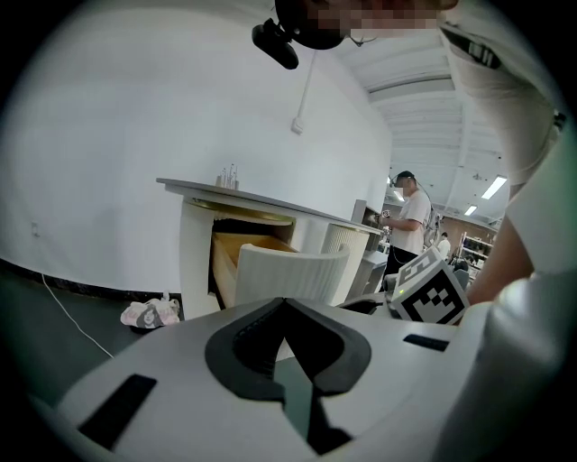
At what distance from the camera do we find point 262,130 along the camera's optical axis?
728 mm

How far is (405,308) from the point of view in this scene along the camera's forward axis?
100 millimetres

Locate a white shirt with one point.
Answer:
(412, 239)

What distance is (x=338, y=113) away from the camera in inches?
40.22

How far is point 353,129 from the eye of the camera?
3.916 ft

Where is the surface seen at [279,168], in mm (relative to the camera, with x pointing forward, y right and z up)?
(863, -65, 423)

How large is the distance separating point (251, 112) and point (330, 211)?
102.0 centimetres

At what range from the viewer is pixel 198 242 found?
11.54 inches

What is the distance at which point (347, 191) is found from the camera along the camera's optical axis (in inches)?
53.40

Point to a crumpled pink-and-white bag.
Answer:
(148,313)

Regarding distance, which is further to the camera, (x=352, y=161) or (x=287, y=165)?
(x=352, y=161)

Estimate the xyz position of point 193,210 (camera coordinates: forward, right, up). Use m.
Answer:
(0.284, -0.227, 0.049)

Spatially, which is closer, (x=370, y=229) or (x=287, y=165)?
(x=370, y=229)

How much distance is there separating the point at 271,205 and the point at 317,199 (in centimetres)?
97.1

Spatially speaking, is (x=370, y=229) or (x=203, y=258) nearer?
(x=203, y=258)

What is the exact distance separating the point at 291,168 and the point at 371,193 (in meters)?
1.404

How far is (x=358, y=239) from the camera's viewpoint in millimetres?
826

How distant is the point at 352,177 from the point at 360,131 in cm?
58.8

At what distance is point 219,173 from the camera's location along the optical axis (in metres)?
0.673
